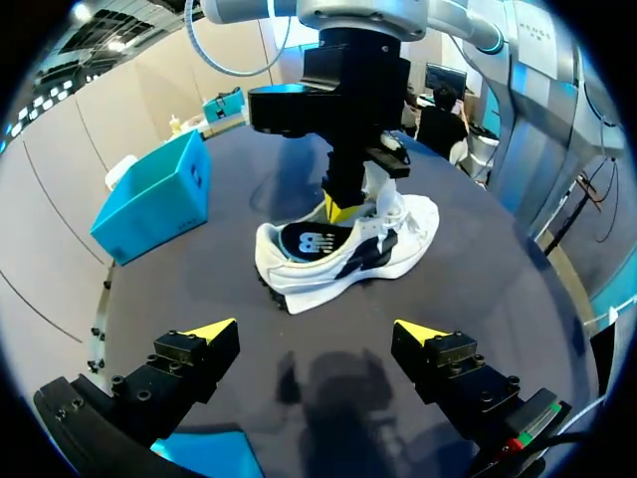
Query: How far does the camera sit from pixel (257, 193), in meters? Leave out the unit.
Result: 0.461
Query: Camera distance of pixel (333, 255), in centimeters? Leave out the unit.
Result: 22.4
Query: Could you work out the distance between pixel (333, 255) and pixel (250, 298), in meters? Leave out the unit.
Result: 0.155
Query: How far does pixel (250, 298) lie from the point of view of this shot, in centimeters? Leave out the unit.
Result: 29.7
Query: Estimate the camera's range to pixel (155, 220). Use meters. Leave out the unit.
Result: 0.355
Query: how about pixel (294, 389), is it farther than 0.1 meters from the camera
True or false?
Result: True.
